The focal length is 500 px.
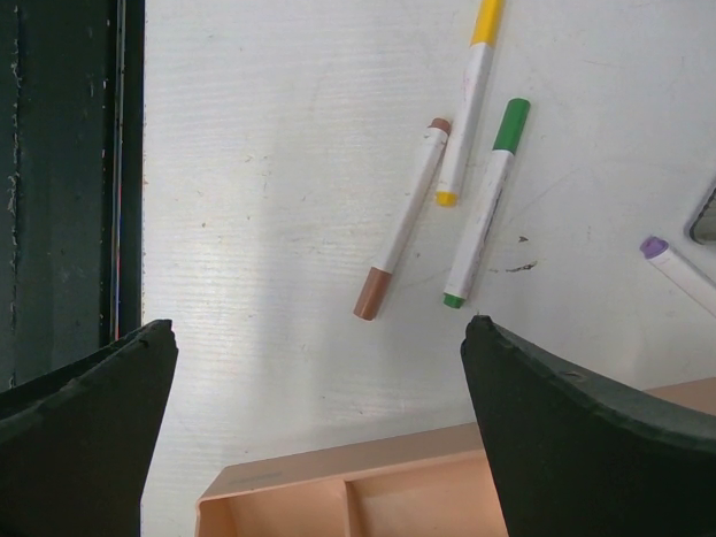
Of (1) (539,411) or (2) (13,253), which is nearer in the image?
(1) (539,411)

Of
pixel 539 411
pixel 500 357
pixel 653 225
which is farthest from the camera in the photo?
pixel 653 225

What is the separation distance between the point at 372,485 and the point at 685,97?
0.922 feet

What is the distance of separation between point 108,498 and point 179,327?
0.216m

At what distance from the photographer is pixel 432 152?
28.6 cm

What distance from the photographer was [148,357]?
122mm

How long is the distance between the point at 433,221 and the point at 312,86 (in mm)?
109

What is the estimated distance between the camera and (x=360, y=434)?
0.301 m

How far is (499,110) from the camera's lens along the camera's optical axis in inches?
11.54

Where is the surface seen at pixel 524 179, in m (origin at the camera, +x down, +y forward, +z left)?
(-0.051, 0.293, -0.095)

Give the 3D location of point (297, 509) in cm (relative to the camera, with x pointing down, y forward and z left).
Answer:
(14.7, 29.8, 3.7)

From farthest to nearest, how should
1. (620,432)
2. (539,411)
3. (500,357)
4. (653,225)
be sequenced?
(653,225), (500,357), (539,411), (620,432)

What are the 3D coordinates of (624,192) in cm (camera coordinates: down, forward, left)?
(-4.3, 29.0, -15.0)

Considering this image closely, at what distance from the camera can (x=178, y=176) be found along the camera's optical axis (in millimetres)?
304

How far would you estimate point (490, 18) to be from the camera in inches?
11.10

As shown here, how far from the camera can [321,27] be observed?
0.298m

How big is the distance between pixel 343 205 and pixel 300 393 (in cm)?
11.8

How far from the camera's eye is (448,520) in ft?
0.932

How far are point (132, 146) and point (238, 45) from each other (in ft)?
0.303

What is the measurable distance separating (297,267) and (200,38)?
0.508 feet

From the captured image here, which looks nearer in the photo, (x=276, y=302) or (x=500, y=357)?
(x=500, y=357)

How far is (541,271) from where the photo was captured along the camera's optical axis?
0.963 feet

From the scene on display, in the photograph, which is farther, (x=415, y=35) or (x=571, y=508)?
(x=415, y=35)
